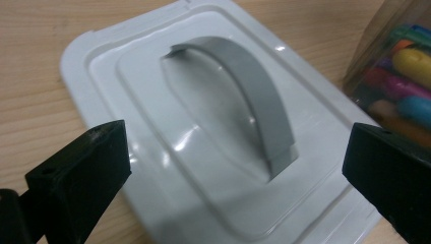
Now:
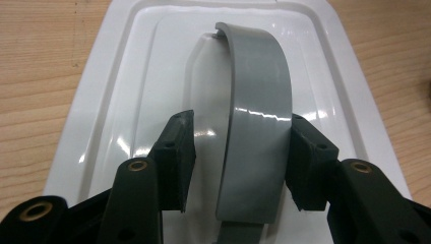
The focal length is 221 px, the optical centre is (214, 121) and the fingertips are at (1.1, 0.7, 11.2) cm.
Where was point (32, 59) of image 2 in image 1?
[19, 77]
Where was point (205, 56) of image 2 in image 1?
[172, 72]
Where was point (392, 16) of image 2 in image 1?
[320, 28]
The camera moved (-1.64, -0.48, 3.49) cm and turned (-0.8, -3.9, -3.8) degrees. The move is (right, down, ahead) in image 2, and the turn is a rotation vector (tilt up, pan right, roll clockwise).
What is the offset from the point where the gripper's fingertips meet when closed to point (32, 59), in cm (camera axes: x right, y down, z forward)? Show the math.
In image 1: (19, 77)
Lens distortion: small
Without the rotation = (19, 77) rotated by (0.8, 3.9, 3.8) degrees = (47, 65)
Shift in x = 47 - 32 = 15 px
Pixels from centre = 47 - 214 = -167 px
Depth = (focal length * move right - pixels from centre * move ahead) / shift = (221 * (-1.64) - (-167) * 3.49) / 15 = (-362.44 - (-582.83)) / 15 = 220.39 / 15 = 14.7 cm
Right of the camera: about -12.3 cm
Down from the camera: about -4.2 cm
From the fingertips = (right, down, depth) - fingertips = (-12.3, -4.2, 14.7) - (1.1, 0.7, 11.2) = (-13.4, -4.9, 3.5) cm
Between the fingers? no
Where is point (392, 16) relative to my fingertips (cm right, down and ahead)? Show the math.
In image 1: (320, 28)
Lens distortion: small
Without the rotation = (320, 28) rotated by (0.8, 3.9, 3.8) degrees = (346, 29)
Shift in x = 346 - 392 = -46 px
Pixels from centre = 346 - 214 = 132 px
Depth = (focal length * move right - pixels from centre * move ahead) / shift = (221 * (-1.64) - 132 * 3.49) / (-46) = (-362.44 - 460.68) / (-46) = -823.12 / (-46) = 17.9 cm
Right of the camera: about 14.6 cm
Down from the camera: about -8.6 cm
From the fingertips = (right, down, depth) - fingertips = (14.6, -8.6, 17.9) - (1.1, 0.7, 11.2) = (13.5, -9.3, 6.7) cm
Between the fingers? no
